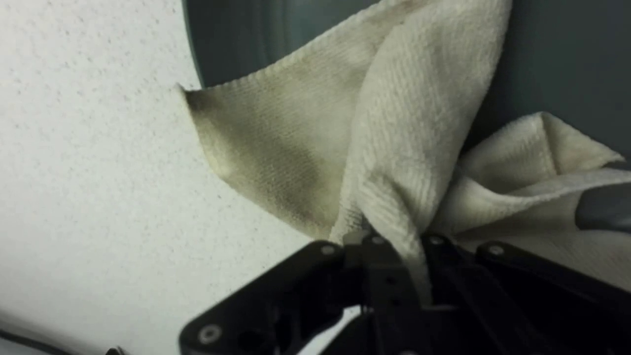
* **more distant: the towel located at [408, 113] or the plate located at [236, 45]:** The plate.
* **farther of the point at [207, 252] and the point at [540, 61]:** The point at [207, 252].
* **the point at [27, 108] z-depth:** 27.4 cm.
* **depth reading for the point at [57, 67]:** 24.3 cm.
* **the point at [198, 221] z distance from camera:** 28.1 cm.
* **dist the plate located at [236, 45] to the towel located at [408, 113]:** 9.1 cm.
